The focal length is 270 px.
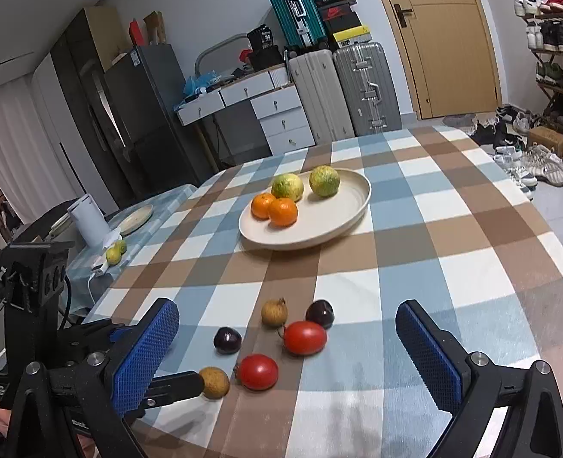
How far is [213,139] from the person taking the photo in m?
2.792

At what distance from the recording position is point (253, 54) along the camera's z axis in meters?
1.870

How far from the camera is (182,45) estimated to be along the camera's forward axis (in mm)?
2327

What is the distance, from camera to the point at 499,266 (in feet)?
0.660

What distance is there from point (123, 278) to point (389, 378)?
49.2 centimetres

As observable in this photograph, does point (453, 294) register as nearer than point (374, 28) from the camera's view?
Yes

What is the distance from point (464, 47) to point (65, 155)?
530.5 centimetres

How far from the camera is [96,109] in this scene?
7.646ft

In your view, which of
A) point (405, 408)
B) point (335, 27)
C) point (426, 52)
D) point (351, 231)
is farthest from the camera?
point (426, 52)

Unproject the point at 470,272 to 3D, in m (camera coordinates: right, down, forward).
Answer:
(0.191, 0.044, 0.214)

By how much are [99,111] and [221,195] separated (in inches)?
116.54

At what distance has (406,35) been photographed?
2007mm

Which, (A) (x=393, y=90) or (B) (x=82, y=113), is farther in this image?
(B) (x=82, y=113)

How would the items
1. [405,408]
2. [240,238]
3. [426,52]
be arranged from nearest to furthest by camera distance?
[405,408]
[240,238]
[426,52]

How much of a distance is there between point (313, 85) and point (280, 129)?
0.474 meters

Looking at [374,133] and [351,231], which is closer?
[351,231]

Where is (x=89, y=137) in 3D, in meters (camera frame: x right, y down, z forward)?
(-2.476, -1.176, 2.580)

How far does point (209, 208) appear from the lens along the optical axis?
582 millimetres

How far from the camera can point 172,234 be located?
0.544m

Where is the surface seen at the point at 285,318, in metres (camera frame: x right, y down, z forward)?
(0.003, 0.089, 0.250)

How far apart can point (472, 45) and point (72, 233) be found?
397.2cm

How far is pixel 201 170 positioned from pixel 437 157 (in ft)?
8.235

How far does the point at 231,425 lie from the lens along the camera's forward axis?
0.175 meters
